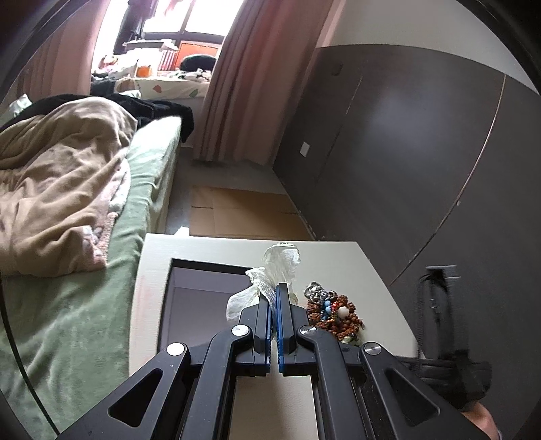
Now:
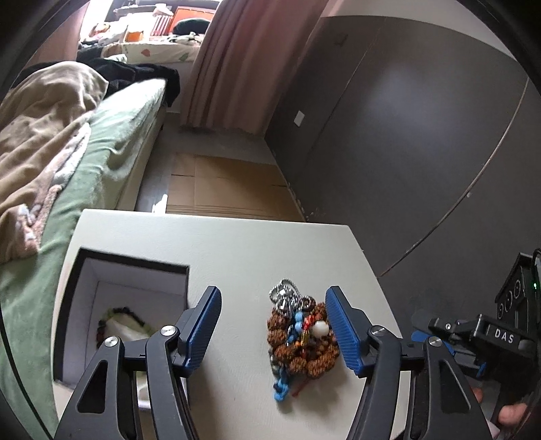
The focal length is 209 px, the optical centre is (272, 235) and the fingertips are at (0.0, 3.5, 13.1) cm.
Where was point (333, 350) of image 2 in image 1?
[353, 326]
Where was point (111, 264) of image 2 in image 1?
[194, 270]
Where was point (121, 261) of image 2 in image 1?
[203, 268]
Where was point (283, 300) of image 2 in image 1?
[315, 293]
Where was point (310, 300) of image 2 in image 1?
[333, 293]
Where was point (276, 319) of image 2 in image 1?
[311, 306]
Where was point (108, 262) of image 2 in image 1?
[192, 269]
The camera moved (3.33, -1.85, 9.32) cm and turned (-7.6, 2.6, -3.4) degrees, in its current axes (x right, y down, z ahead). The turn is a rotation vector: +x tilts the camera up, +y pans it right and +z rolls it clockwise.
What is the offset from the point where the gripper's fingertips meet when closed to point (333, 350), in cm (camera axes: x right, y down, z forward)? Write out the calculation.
Same point in image 1: (353, 326)
Lens distortion: noticeable, but triangulation still works here
Corrected for the turn = (353, 326) rotated by (7.6, -2.6, 3.4) degrees = (334, 298)
Parallax in y = 298 - 350 = -52 px
Pixels from centre = 298 - 235 = 63 px
Depth = (focal length × move down - pixels from centre × move ahead) / parallax = (209 × (-1.85) - 63 × 9.32) / (-52) = (-386.65 - 587.16) / (-52) = -973.81 / (-52) = 18.7 cm
Right of the camera ≈ 6.4 cm
Down from the camera ≈ 12.1 cm
From the fingertips = (right, down, depth) - fingertips = (6.4, 12.1, 18.7) - (0.0, 3.5, 13.1) = (6.4, 8.6, 5.6) cm
Between the fingers? no
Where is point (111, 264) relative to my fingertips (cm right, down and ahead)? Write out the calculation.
Same point in image 1: (194, 270)
Lens distortion: too large to triangulate
Depth ≈ 13.6 cm
Right of the camera ≈ -13.6 cm
Down from the camera ≈ 2.4 cm
From the fingertips = (right, down, depth) - fingertips = (-13.6, 2.4, 13.6) - (0.0, 3.5, 13.1) = (-13.6, -1.1, 0.5) cm
Between the fingers? no
